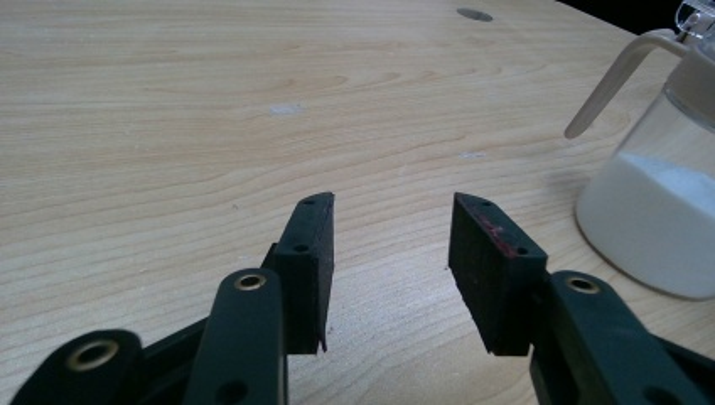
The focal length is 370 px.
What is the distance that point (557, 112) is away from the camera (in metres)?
0.304

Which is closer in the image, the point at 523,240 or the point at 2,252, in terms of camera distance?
the point at 523,240

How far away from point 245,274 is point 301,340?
0.063ft

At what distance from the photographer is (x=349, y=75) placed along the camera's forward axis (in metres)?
0.293

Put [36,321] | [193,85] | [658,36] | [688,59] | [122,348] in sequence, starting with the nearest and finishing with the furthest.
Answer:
[122,348] → [36,321] → [688,59] → [658,36] → [193,85]

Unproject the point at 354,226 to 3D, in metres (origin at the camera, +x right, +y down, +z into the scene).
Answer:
(-0.001, 0.012, 0.176)

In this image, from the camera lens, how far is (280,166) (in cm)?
20.0

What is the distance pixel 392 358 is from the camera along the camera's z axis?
0.133 metres

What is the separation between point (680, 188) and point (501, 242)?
0.132 metres

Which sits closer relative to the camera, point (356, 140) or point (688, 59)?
point (688, 59)

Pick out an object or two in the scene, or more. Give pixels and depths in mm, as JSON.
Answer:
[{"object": "jar", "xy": [658, 193], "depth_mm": 160}]

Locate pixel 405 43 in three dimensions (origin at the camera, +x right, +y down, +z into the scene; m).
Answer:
(0.048, -0.160, 0.365)

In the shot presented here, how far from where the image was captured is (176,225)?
16.1 centimetres

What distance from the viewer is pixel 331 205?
0.098 meters

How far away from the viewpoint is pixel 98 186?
0.556 ft

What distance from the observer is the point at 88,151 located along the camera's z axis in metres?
0.185

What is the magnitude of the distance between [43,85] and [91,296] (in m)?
0.167

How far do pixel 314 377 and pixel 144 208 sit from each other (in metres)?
0.107
